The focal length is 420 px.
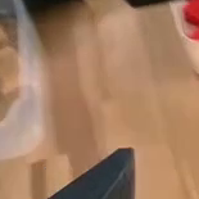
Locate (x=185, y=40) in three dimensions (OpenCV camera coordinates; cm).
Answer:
(8.5, -5.8, 40.0)

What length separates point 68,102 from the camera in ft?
1.621

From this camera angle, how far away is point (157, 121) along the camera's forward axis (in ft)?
1.472

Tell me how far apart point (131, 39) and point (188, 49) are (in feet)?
0.348

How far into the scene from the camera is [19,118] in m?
0.426

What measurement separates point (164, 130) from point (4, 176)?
17.9 cm

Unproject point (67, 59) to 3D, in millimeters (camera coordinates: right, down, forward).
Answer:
(-36, -49, 524)

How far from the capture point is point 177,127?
0.438m

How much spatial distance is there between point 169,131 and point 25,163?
0.527ft

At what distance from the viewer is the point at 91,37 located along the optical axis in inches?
20.83

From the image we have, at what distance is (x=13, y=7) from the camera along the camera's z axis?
54.5 centimetres

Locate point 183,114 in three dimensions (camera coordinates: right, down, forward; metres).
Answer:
(0.091, 0.017, 0.442)

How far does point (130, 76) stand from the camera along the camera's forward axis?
48.6 cm

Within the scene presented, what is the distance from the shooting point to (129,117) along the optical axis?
0.462 meters

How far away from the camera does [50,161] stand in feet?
1.526
